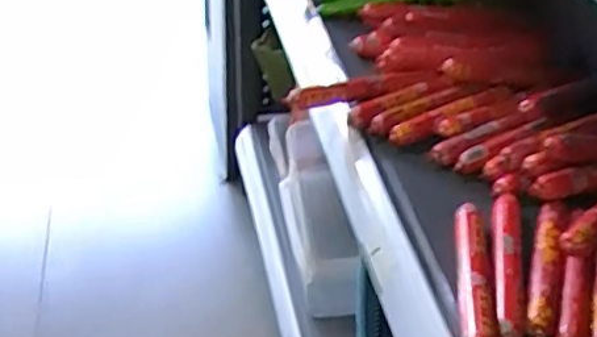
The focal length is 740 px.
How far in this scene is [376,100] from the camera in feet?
2.11

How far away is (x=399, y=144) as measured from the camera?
62.2cm

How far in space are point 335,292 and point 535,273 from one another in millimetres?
393

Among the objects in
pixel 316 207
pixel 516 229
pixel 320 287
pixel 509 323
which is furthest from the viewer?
pixel 316 207

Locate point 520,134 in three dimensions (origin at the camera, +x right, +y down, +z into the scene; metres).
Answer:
(0.182, -0.027, 0.611)

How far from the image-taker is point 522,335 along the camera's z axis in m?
0.46

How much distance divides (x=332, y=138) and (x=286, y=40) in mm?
351

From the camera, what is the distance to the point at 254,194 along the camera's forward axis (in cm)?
123.9

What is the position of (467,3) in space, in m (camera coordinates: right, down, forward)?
(0.175, -0.170, 0.777)

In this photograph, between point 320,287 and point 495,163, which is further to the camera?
point 320,287

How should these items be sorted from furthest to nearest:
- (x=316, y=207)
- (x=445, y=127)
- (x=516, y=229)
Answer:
(x=316, y=207), (x=445, y=127), (x=516, y=229)

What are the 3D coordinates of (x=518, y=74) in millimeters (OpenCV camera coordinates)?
(199, -85, 676)

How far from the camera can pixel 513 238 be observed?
0.52 metres

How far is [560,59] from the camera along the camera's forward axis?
0.69 metres

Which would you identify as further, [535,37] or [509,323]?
[535,37]

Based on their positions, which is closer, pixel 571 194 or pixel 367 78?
pixel 571 194

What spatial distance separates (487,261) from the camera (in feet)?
1.63

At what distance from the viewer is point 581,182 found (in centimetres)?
55.8

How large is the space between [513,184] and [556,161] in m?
0.04

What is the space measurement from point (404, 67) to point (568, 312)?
283 mm

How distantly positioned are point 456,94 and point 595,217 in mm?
190

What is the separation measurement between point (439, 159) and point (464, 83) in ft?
0.31

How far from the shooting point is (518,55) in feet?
2.20
